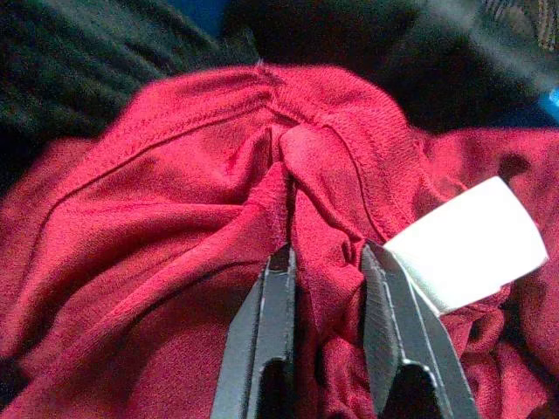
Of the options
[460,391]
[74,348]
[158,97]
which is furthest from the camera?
[158,97]

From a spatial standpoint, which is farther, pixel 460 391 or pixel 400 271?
pixel 400 271

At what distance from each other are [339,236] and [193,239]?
1.61 inches

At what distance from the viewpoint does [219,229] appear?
0.10m

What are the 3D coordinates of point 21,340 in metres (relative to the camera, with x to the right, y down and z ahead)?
(-0.067, 0.034, 0.091)

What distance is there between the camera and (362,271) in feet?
0.31

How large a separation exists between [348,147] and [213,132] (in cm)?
4.3

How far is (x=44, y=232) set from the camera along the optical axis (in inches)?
3.94

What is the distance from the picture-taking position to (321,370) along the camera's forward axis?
0.09 meters

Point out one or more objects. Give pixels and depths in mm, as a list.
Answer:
- crumpled red knit shirt (175, 218): 99 mm

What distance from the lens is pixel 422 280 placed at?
96mm

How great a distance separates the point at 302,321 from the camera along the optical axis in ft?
0.29

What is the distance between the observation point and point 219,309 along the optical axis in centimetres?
9.6

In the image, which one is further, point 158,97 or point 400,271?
point 158,97

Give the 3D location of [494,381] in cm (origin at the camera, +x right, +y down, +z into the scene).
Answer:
(6.5, 5.3, 10.9)

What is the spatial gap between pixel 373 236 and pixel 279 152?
0.125ft

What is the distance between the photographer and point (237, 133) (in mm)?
118

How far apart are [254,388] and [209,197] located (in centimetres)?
5.8
